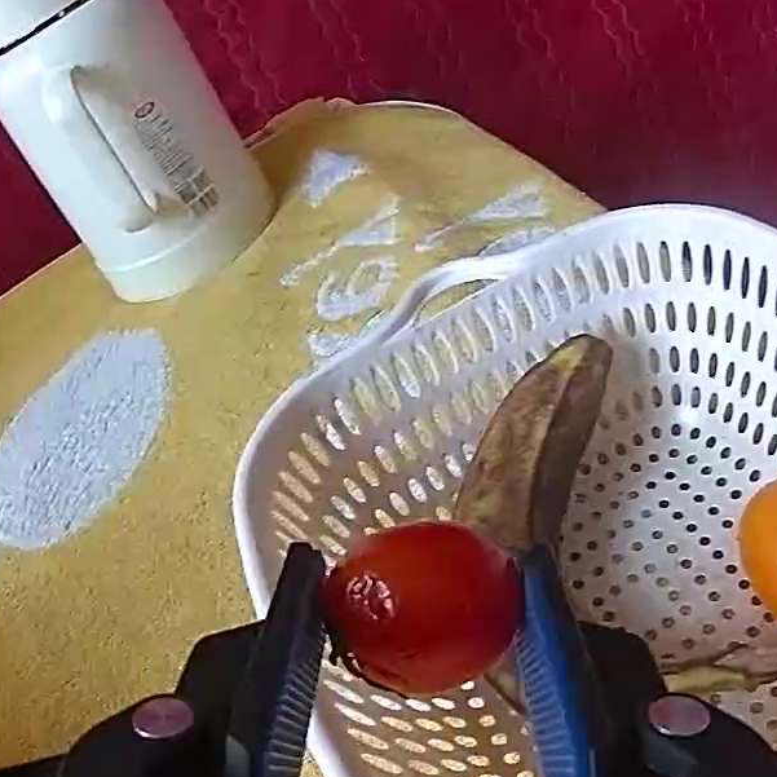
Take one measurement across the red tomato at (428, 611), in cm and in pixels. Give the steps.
Actual size ≈ 2.7 cm
Opposite edges: (390, 527), (461, 683)
Apparent size = √((461 − 390)² + (683 − 527)²) = 171 px
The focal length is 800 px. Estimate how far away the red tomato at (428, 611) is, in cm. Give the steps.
Distance = focal length × actual size / apparent size = 800 × 2.7 / 171 = 12.6 cm
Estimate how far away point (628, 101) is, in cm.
88.0
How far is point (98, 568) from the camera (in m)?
0.31
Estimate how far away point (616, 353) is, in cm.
24.7
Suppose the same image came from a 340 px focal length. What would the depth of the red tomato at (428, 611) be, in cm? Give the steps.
Distance = focal length × actual size / apparent size = 340 × 2.7 / 171 = 5.4 cm
